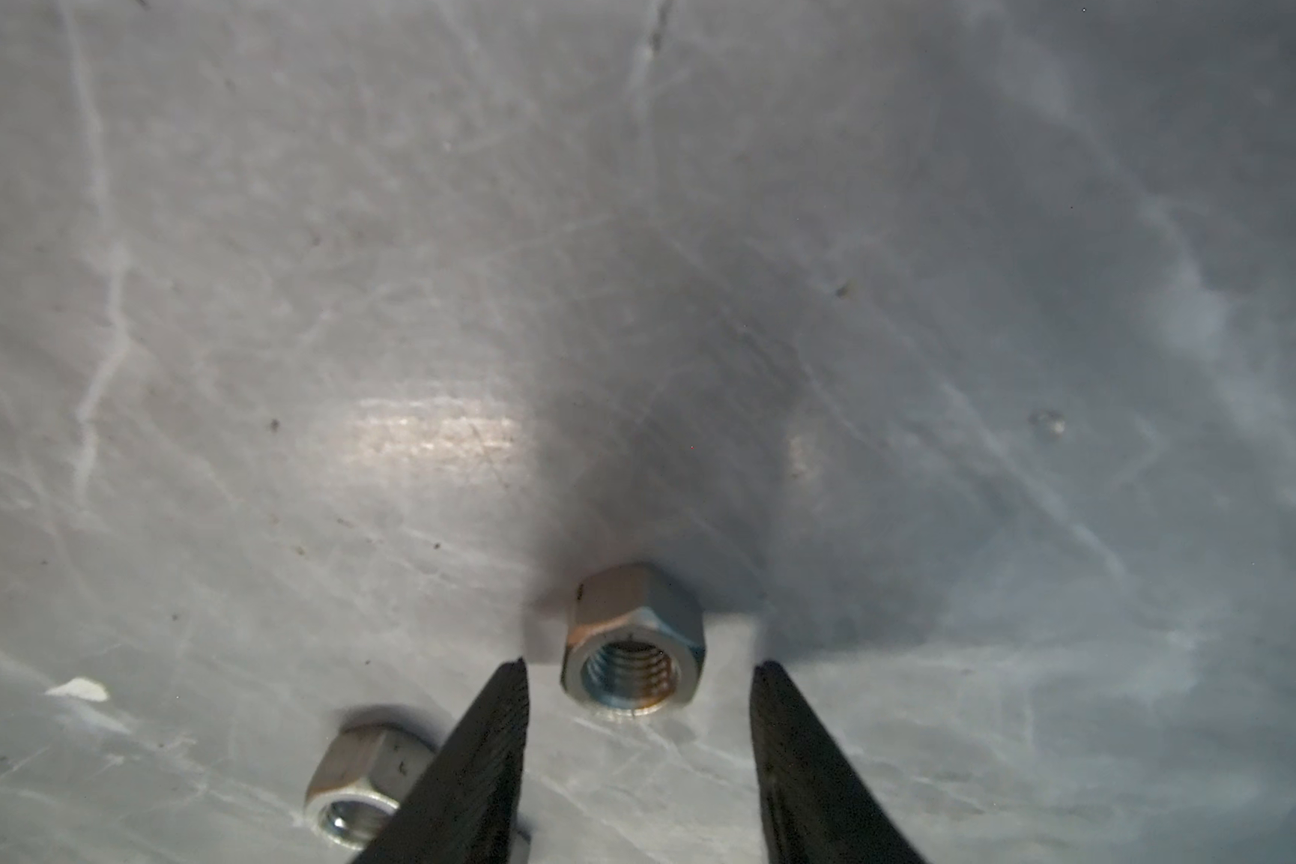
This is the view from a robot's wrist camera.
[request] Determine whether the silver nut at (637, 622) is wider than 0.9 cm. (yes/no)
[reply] yes
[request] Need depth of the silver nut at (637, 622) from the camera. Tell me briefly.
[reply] In camera coordinates, the silver nut at (637, 622) has a depth of 8.2 cm.
